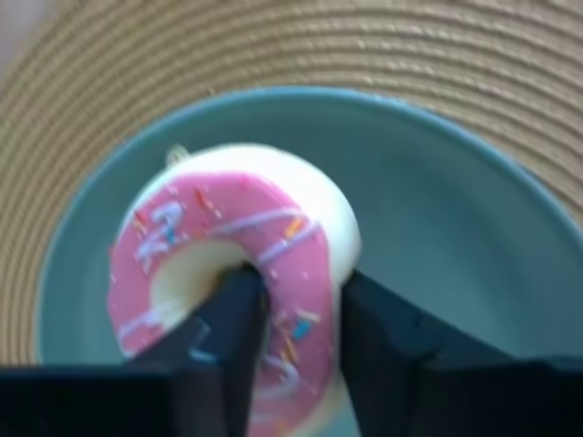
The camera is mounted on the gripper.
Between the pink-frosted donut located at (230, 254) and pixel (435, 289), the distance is 2.8 inches.
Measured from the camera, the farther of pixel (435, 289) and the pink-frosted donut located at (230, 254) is pixel (435, 289).
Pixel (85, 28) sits 5.3 inches from the camera.
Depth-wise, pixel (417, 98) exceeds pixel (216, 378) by 2.7 inches.
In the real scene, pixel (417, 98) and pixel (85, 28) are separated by 4.5 inches, point to point.
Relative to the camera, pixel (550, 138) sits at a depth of 4.6 inches.
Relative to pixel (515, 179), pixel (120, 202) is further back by 0.8 inches.
